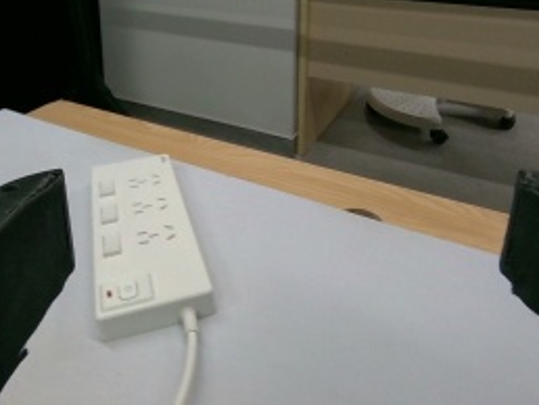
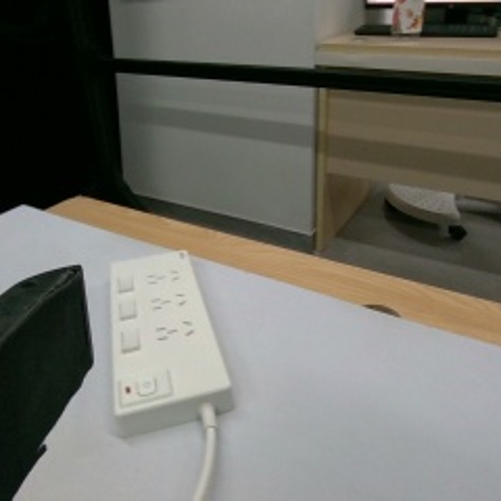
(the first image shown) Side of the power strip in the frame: left.
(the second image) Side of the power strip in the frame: left.
